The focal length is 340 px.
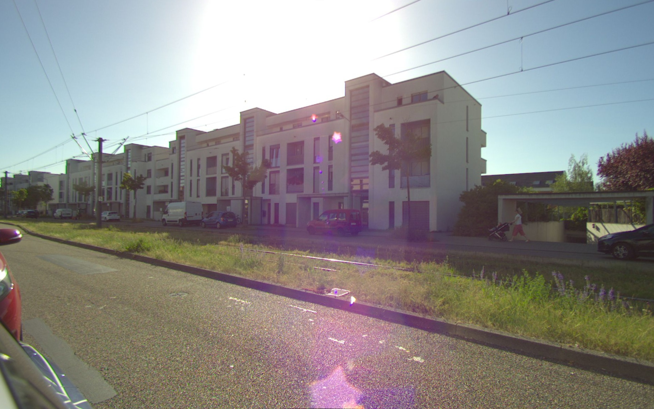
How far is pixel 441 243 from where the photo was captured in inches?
707

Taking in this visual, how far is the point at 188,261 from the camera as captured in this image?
857 centimetres

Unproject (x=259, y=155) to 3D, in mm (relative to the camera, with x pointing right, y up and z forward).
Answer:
(-7077, 5278, 38676)

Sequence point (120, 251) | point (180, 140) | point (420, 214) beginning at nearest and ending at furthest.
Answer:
1. point (120, 251)
2. point (420, 214)
3. point (180, 140)

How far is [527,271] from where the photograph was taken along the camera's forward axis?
8552 mm

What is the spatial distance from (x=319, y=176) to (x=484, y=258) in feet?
74.5

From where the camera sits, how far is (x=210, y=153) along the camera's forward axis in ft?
148

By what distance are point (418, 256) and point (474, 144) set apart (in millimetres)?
25650

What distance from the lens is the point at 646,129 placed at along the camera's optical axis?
72.0ft

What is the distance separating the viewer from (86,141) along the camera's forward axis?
26.1 m

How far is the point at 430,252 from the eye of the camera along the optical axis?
12652mm

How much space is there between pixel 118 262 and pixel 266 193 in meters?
28.4

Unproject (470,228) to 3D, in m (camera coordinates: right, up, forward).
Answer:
(9.53, -1.55, 21.80)

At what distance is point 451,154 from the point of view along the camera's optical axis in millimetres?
27904

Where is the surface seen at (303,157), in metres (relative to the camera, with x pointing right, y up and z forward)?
(-1.89, 4.47, 34.43)

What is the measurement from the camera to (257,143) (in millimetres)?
38924

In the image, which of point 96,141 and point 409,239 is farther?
point 96,141

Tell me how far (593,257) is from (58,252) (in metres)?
19.1

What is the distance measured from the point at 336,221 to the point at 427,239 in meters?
5.86

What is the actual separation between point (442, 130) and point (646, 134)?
12.4 m

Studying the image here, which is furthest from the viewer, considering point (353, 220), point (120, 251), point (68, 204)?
point (68, 204)

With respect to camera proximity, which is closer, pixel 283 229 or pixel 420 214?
pixel 420 214

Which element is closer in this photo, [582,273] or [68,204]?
[582,273]
